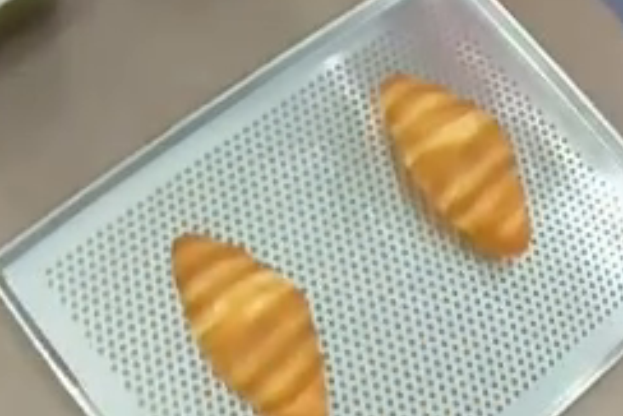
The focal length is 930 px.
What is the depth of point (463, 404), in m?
0.59
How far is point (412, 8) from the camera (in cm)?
65.7
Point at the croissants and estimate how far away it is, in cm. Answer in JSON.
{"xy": [453, 162], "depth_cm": 58.5}
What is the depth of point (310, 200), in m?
0.61
